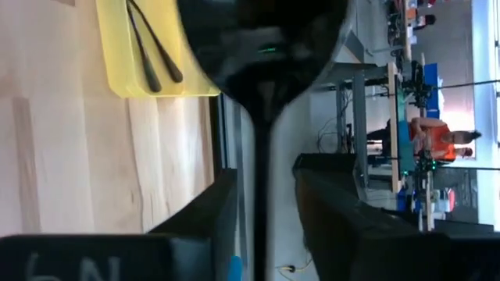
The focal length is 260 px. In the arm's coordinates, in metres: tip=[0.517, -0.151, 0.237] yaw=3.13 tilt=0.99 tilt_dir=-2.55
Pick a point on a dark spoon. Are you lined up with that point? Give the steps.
Dark spoon: pixel (262, 47)
Going straight down, the gripper lands at: (77, 176)
Offset right in the picture ≈ -0.012 m, ignoring height (the point only appears right of the landing spot because of the viewpoint)
Offset up in the picture ≈ 0.056 m
Picture right, in the arm's axes = (cos(yaw), sin(yaw)) = (cos(3.13), sin(3.13)) = (-1.000, 0.012)
Picture up, in the arm's axes = (-sin(yaw), cos(yaw)) = (-0.012, -1.000)
Move = offset right * picture right + offset up * picture up = -0.012 * (-1.000, 0.012) + 0.056 * (-0.012, -1.000) = (0.011, -0.056) m
Target = tip + move = (0.517, -0.151) + (0.011, -0.056) = (0.528, -0.207) m
Length of the move = sqrt(0.011^2 + (-0.056)^2) = 0.057 m
Lined up (within 0.02 m)? 0.057 >= 0.02, so no
